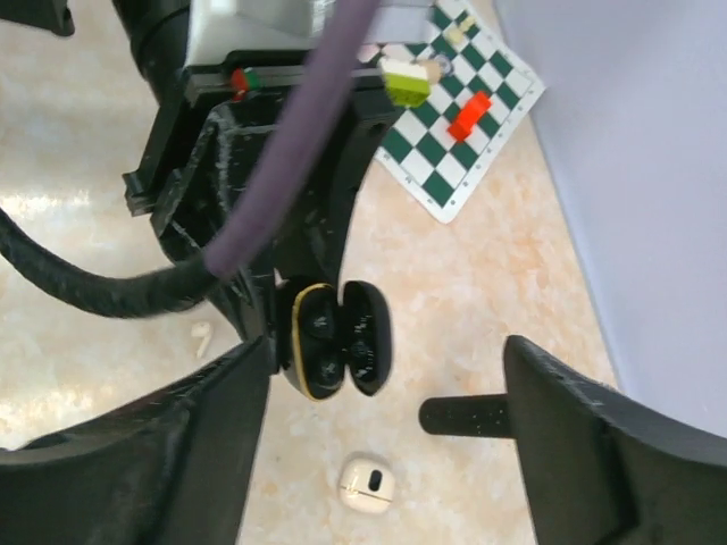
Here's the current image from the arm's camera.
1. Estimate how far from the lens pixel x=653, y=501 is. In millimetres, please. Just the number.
62
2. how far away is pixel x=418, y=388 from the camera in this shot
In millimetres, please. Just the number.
525
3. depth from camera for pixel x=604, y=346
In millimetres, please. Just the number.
672
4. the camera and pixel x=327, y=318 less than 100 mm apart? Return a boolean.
false
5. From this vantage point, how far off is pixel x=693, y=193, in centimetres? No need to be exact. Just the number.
57
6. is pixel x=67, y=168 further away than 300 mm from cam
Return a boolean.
true
